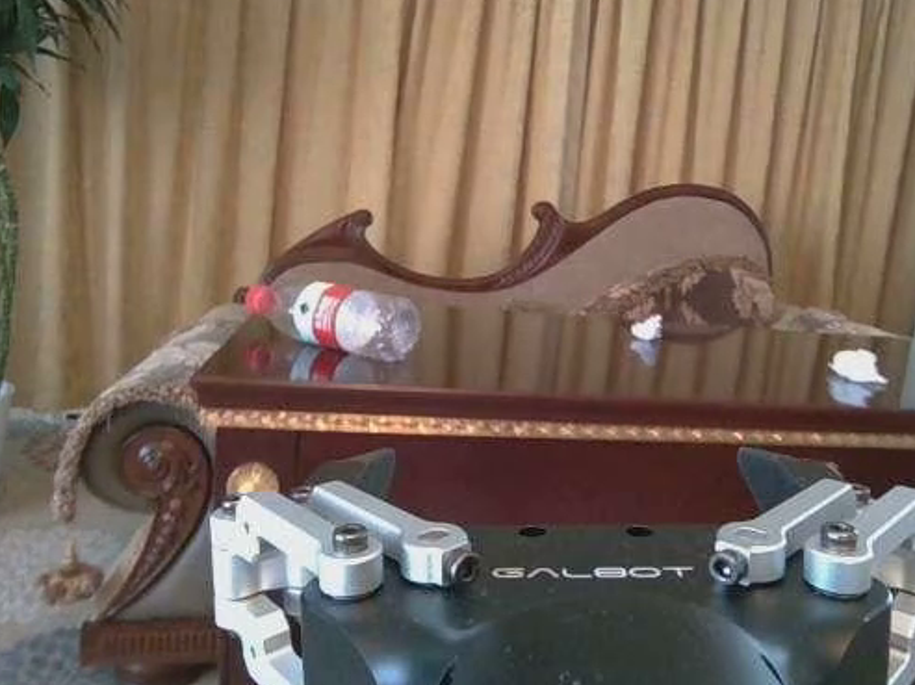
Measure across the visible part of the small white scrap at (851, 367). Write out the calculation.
Actual size ≈ 5.1 cm
Endpoints: (830, 367), (876, 367)
Size in the image = 876 − 830 = 46 px
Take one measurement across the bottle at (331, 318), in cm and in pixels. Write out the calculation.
Actual size ≈ 6.3 cm
Endpoints: (326, 345), (339, 284)
Size in the image = √((339 − 326)² + (345 − 284)²) = 62 px
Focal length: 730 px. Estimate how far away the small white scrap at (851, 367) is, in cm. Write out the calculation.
Depth = focal length × actual size ÷ size in the image = 730 × 5.1 ÷ 46 = 80.9 cm
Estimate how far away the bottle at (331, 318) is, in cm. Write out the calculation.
Depth = focal length × actual size ÷ size in the image = 730 × 6.3 ÷ 62 = 74.2 cm
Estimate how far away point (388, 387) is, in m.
0.65
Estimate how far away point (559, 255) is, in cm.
234.1
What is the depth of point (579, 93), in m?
2.82
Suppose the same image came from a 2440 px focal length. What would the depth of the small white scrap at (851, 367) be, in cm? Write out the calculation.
Depth = focal length × actual size ÷ size in the image = 2440 × 5.1 ÷ 46 = 270.5 cm
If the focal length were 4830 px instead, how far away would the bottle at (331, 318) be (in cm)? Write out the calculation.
Depth = focal length × actual size ÷ size in the image = 4830 × 6.3 ÷ 62 = 490.8 cm
